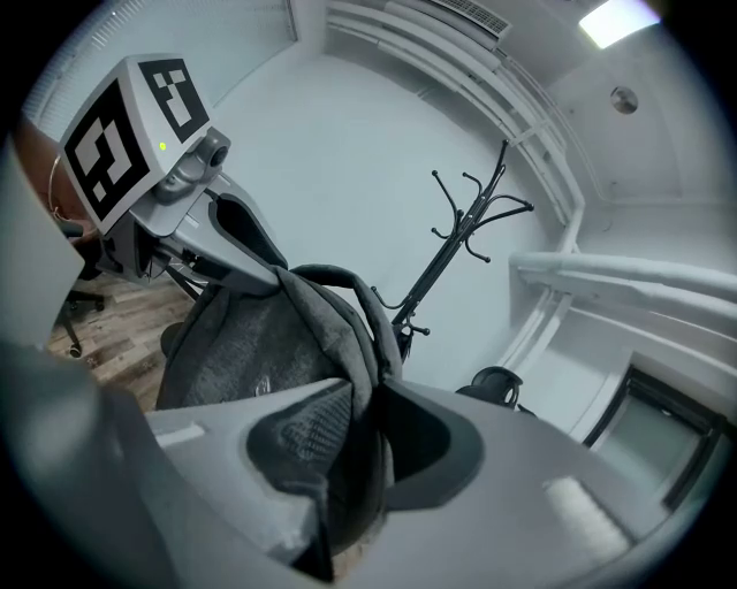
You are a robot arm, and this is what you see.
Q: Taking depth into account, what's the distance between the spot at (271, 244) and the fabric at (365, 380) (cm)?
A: 15 centimeters
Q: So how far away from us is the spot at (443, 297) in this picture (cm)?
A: 138 centimeters
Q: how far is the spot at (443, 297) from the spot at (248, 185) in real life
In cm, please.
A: 182 centimeters
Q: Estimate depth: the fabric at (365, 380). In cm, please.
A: 10 centimeters
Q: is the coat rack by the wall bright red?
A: no, it's black
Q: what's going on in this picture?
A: two gripper devices are at a dark grey fabric item, maybe a bag, in a white room with a coat rack by the wall.
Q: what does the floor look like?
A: wood-look planks
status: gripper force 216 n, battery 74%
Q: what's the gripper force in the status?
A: the gripper force is 216 n.
